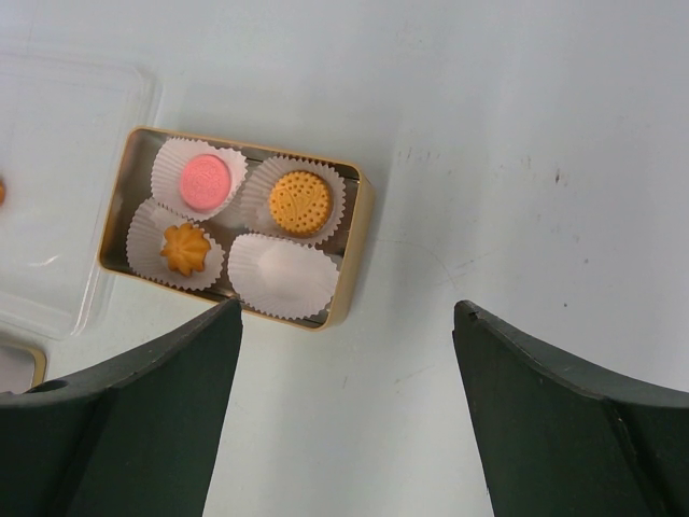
[request] which way does the gold box at [355, 248] need to move to get to the pink cookie? left or right?
[reply] left
[request] Assess: is the pink cookie too wide for a finger spread of 4 inches? Answer yes or no.
[reply] No.
